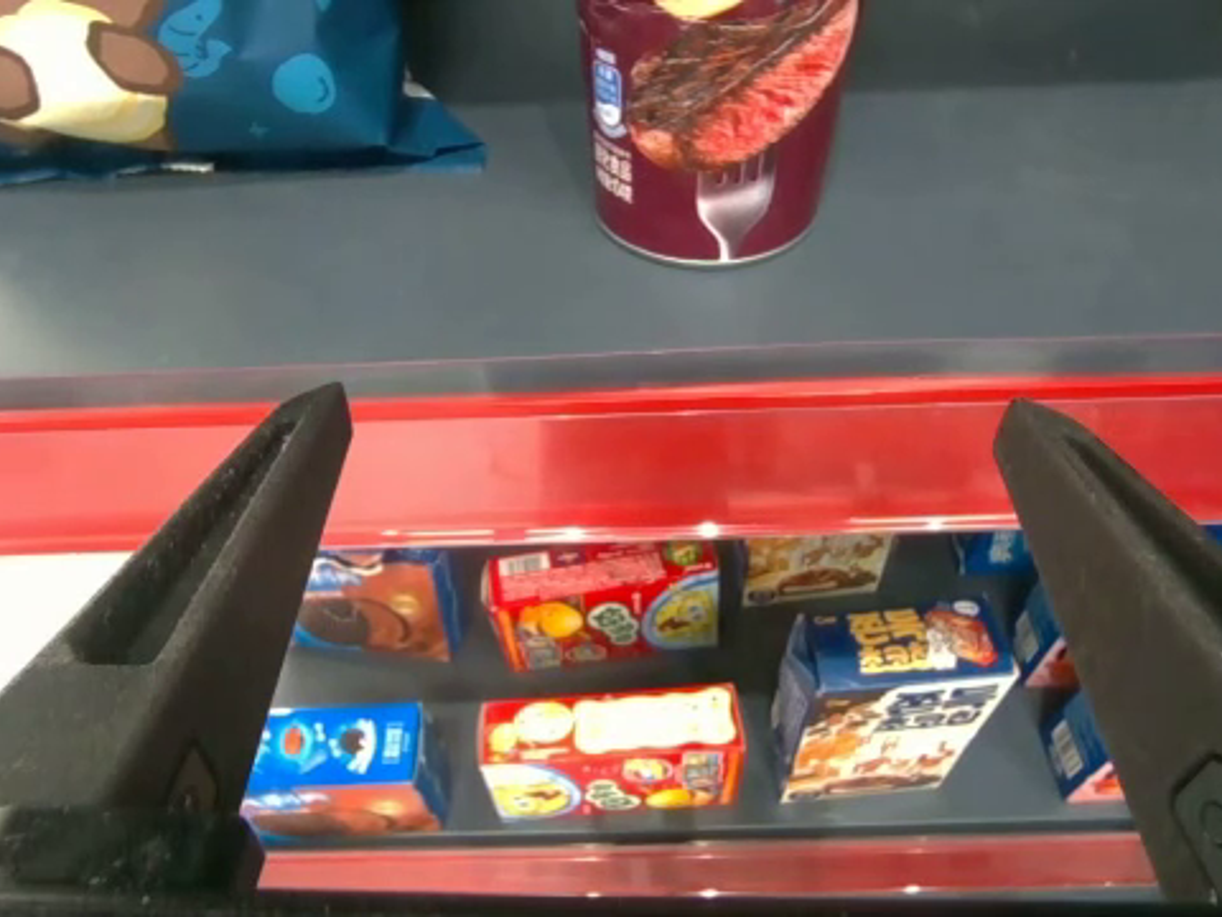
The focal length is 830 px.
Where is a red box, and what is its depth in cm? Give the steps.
Position in the image: (637, 750)
Edges: (479, 763), (743, 743)
Span in pixels = sqrt((743 - 479)^2 + (763 - 743)^2) = 265 px
Actual span ≈ 14.4 cm
Depth = focal length * actual span / span in pixels = 830 * 14.4 / 265 = 45.1 cm
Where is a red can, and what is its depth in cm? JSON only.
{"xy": [716, 72], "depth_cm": 18.5}
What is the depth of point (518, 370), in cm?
20.2
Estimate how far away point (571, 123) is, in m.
0.272
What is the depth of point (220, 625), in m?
0.085
